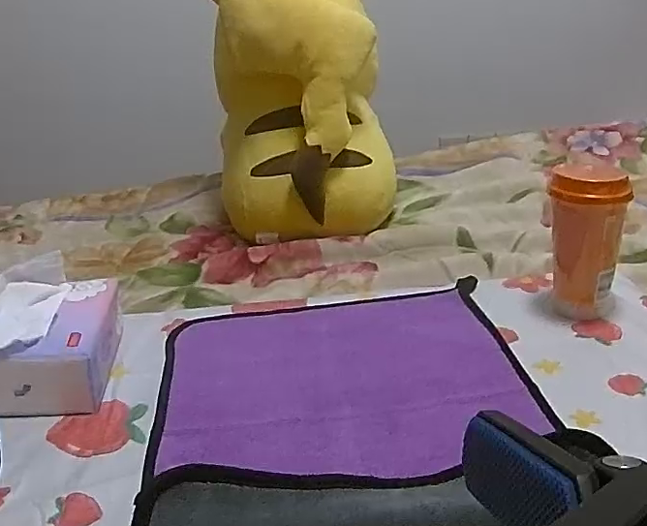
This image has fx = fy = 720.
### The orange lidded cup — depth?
0.61 m

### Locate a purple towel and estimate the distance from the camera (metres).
(337, 389), 0.55 m

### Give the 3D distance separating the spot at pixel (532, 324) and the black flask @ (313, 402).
not visible

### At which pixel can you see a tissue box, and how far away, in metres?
(56, 355), 0.51 m

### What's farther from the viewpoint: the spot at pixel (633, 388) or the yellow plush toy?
the yellow plush toy

